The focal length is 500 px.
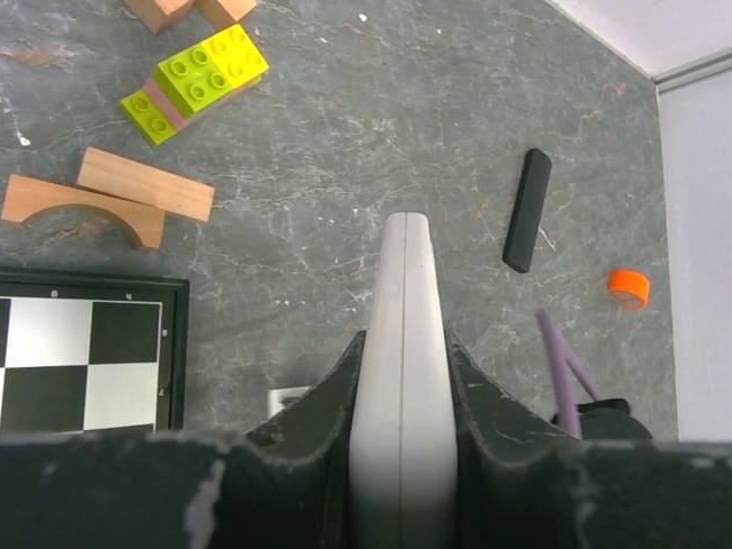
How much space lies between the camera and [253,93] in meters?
0.379

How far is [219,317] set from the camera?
35.0 cm

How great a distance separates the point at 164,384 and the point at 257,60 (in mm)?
212

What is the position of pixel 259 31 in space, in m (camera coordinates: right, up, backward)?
(-0.081, 0.186, -0.386)

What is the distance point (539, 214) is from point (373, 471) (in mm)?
545

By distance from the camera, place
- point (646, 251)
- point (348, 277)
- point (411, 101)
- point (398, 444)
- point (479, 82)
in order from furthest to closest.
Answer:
1. point (646, 251)
2. point (479, 82)
3. point (411, 101)
4. point (348, 277)
5. point (398, 444)

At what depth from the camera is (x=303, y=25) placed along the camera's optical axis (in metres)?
0.409

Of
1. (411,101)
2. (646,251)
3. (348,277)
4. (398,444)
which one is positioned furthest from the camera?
(646,251)

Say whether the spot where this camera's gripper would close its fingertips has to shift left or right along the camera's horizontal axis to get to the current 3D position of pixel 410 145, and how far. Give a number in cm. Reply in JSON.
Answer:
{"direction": "right", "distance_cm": 3.0}

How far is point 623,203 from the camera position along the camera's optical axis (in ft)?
2.332

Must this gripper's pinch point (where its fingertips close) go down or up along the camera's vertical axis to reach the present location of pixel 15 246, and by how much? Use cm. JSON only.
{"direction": "up", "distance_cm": 3.4}

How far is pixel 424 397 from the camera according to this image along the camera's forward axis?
0.087 metres

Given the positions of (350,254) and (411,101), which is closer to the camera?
(350,254)

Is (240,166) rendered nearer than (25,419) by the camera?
No

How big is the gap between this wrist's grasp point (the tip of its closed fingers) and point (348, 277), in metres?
0.267

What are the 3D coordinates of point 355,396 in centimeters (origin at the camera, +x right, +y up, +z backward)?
(-0.2, -2.3, -9.3)

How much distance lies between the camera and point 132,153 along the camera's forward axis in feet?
1.072

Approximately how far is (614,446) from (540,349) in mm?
563

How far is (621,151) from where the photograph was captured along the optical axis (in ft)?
2.366

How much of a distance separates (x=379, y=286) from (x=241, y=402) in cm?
25.8

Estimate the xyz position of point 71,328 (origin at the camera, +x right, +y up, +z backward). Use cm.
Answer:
(-15.9, -3.0, -28.3)

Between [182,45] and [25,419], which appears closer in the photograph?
[25,419]

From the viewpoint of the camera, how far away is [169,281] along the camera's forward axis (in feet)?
1.027

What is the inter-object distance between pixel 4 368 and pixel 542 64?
2.035 feet

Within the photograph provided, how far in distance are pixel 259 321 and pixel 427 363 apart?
286 millimetres

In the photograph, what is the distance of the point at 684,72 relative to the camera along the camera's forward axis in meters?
0.811

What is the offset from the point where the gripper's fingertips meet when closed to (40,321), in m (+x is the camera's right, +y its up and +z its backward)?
(-0.183, -0.006, -0.127)
